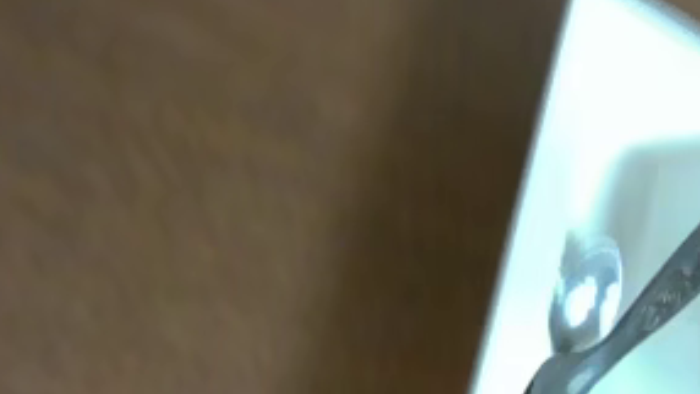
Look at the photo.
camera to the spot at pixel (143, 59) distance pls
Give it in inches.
Roughly 10.3 in.
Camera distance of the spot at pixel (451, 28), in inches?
Roughly 11.7 in.
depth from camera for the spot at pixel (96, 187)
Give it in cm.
Roughly 25.1 cm.
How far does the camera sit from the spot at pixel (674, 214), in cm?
Roughly 28.6 cm.
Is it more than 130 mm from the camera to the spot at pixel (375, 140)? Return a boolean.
True
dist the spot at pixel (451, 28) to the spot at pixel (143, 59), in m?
Roughly 0.108 m.
